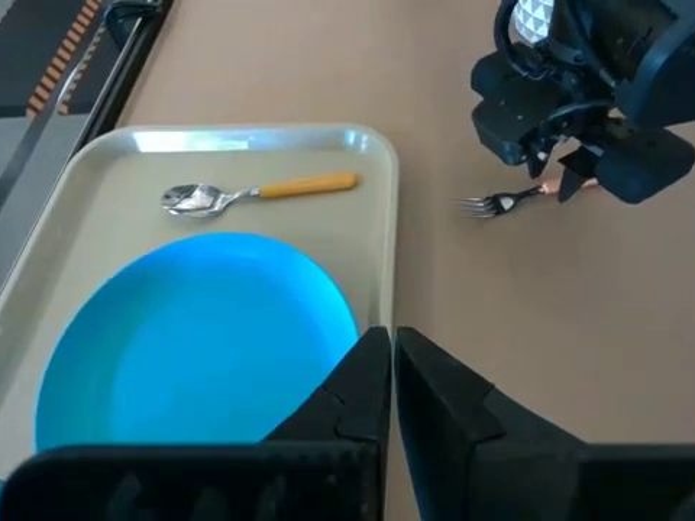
What distance separates the spot at pixel (193,165) from the camera? Answer: 51.4 cm
please estimate depth for the spot at pixel (466,265) Answer: 41.7 cm
how much farther is the spot at pixel (365,86) compared to the spot at pixel (249,324) Answer: 15.1 cm
How far does the camera sit from the spot at pixel (48,145)? Answer: 188.7 cm
